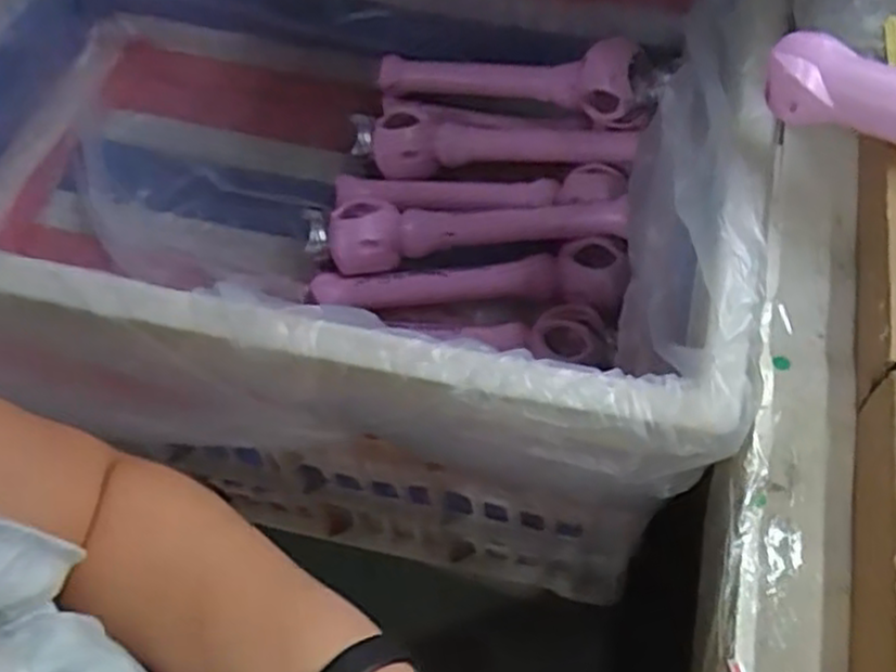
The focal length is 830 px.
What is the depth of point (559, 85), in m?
0.92
